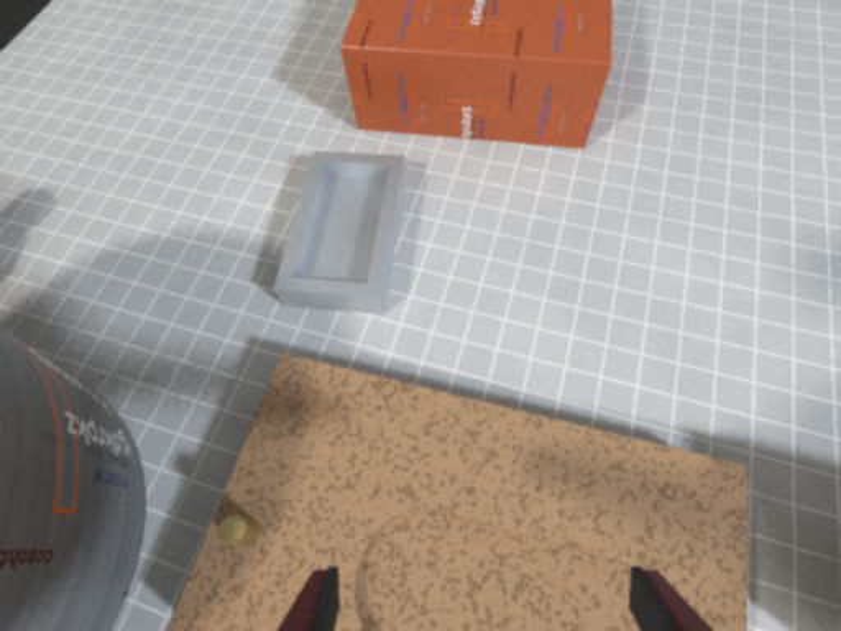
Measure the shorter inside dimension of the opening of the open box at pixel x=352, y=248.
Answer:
1.6 in
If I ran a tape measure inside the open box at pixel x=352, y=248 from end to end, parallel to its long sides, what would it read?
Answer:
3.1 in
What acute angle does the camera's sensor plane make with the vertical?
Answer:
64°
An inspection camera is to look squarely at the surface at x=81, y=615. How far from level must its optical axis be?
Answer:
7°
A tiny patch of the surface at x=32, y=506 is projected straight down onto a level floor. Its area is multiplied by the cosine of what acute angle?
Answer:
85°
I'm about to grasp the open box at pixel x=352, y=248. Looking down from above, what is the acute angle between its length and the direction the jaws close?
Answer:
83°
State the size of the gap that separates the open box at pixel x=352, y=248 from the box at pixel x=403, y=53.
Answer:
1.4 in
